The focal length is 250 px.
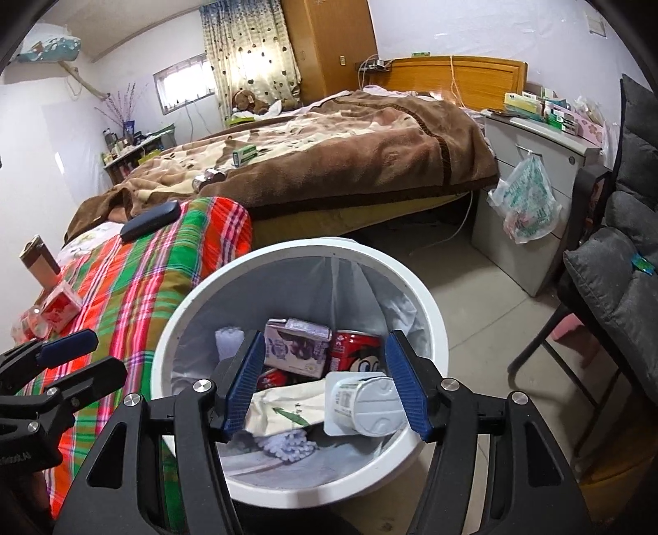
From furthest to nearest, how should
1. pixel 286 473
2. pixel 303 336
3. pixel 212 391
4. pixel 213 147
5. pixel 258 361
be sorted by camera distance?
pixel 213 147 > pixel 303 336 > pixel 286 473 > pixel 258 361 > pixel 212 391

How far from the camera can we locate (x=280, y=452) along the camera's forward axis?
0.180m

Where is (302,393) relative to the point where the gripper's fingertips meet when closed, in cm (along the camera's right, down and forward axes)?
(-2.1, 7.9, 9.6)

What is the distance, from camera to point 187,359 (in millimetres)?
206

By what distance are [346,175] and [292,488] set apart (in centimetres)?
66.7

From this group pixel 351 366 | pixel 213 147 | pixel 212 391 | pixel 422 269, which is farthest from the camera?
pixel 213 147

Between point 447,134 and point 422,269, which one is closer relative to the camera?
point 447,134

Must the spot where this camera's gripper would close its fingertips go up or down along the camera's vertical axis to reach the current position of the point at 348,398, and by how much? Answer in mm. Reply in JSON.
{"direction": "down", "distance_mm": 55}

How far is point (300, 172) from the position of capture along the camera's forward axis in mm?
621

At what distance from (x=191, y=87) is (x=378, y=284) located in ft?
9.541

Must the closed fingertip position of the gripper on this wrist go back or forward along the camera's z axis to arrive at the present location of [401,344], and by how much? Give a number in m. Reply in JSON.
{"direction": "back", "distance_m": 0.028}

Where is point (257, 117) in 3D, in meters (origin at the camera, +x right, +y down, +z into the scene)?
(-0.618, -1.471, 2.010)

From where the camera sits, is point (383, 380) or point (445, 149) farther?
point (445, 149)

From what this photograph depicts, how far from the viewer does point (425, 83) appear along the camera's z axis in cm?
111.9

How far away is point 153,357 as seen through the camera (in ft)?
0.607

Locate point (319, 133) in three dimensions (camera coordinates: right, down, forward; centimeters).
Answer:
(-1.4, -58.5, 94.7)

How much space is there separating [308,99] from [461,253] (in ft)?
6.978

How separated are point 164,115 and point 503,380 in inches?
127.59

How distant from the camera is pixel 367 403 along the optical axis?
0.158 metres

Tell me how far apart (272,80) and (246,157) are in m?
2.001

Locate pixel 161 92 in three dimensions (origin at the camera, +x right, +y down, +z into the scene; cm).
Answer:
(-168.6, -188.8, 172.7)

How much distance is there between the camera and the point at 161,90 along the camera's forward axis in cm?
171.4

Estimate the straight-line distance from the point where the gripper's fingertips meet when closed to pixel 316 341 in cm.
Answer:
12.9

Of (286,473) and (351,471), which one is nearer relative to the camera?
(351,471)

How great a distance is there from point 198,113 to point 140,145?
0.710 m

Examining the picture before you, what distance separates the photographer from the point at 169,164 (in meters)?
1.002

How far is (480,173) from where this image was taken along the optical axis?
66.7 cm
